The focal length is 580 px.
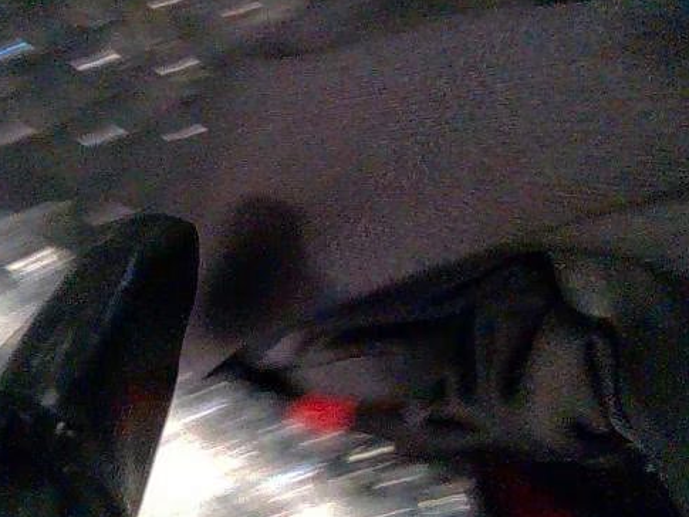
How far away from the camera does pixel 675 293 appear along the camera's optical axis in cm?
8.5

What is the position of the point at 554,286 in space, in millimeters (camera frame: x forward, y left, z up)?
(99, -35, -5)

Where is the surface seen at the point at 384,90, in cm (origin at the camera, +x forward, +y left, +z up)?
(9.5, -0.6, 2.8)

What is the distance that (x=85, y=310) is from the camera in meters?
0.063

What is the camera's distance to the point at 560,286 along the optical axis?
0.323 feet

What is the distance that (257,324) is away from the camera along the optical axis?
4.04 inches

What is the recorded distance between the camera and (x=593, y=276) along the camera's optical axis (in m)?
0.094

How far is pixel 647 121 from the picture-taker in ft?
0.268

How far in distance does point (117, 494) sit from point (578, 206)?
75 millimetres

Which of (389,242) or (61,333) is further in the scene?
(389,242)

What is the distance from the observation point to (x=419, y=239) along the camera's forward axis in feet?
0.312

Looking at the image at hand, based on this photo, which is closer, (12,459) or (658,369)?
(12,459)

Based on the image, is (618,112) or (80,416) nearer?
(80,416)

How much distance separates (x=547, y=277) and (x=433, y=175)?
0.027 m

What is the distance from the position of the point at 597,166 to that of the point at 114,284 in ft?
0.227

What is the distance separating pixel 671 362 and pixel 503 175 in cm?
3.6

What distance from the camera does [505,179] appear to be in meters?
0.089

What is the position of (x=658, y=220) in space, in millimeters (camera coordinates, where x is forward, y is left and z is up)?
(86, -46, 6)

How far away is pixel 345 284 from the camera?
0.099 m

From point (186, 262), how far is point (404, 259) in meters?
0.035
